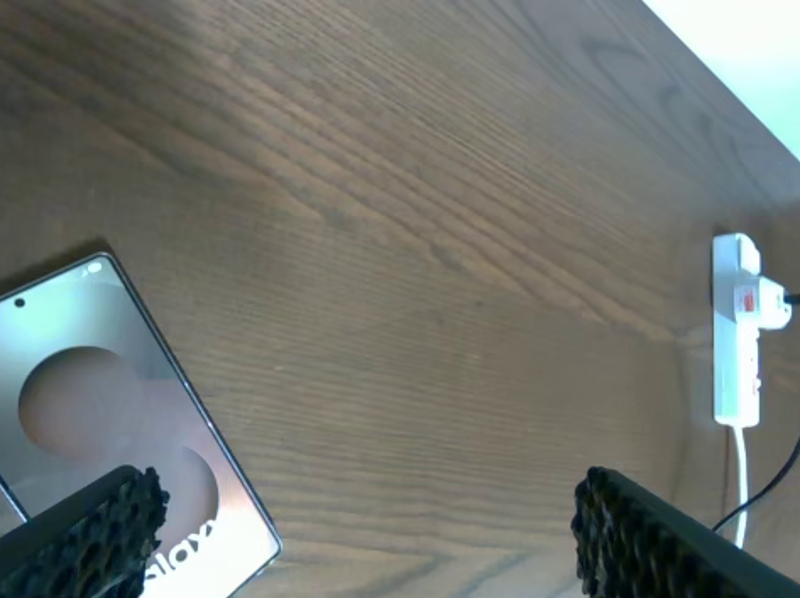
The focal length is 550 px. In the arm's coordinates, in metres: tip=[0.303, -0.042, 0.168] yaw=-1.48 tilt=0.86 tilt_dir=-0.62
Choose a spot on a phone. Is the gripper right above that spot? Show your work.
Phone: pixel (51, 372)
Where the gripper would land: (120, 432)
Gap right in the image ≈ -0.028 m
Gap up in the image ≈ 0.025 m
Image right, in the arm's axes = (cos(yaw), sin(yaw)) = (cos(-1.48), sin(-1.48)) = (0.091, -0.996)
Image up, in the arm's axes = (-sin(yaw), cos(yaw)) = (0.996, 0.091)
Move = gap right × image right + gap up × image up = -0.028 × (0.091, -0.996) + 0.025 × (0.996, 0.091) = (0.022, 0.030) m
Goal = tip + move = (0.303, -0.042) + (0.022, 0.030) = (0.325, -0.012) m
Distance to move = √(0.022² + 0.030²) = 0.037 m
Lined up (within 0.02 m)? 0.037 ≥ 0.02, so no
